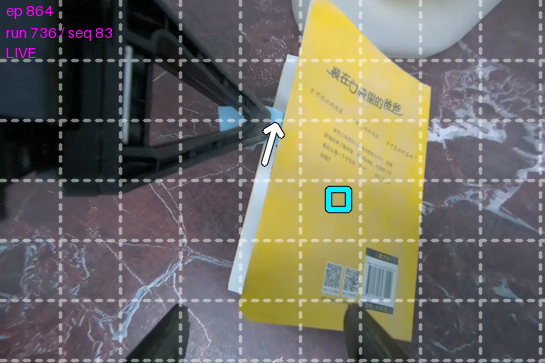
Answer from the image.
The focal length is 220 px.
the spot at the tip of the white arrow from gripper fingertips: 9.5 cm
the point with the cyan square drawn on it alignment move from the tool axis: right 4.9 cm / up 1.3 cm
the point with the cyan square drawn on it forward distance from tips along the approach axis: 7.1 cm
